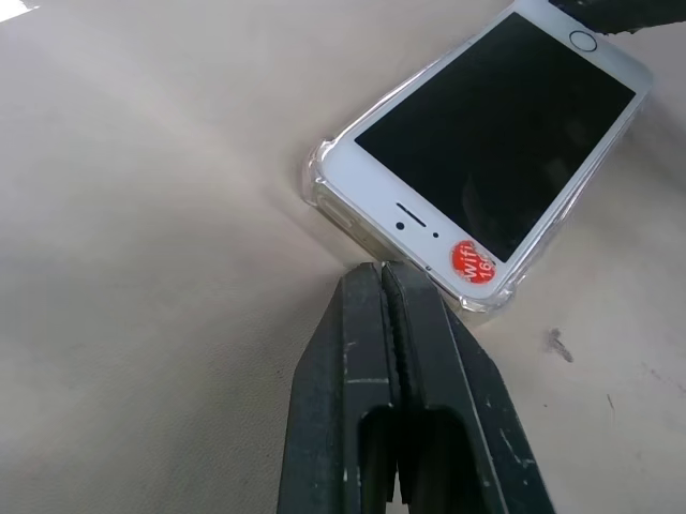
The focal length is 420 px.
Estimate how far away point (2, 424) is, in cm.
7.9
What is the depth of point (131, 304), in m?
0.093
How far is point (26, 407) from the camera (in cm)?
8.1
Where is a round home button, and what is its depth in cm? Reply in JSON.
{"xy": [584, 42], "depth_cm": 14.4}
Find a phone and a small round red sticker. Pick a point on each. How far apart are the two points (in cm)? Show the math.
Phone: at (461, 171), depth ≈ 11.4 cm
Small round red sticker: at (473, 267), depth ≈ 10.4 cm
Difference in the image plane ≈ 2.6 cm
Depth difference = 11.4 - 10.4 = 1.0 cm
Total distance = √(difference in the image plane² + depth difference²) = √(2.6² + 1.0²) = 2.8 cm
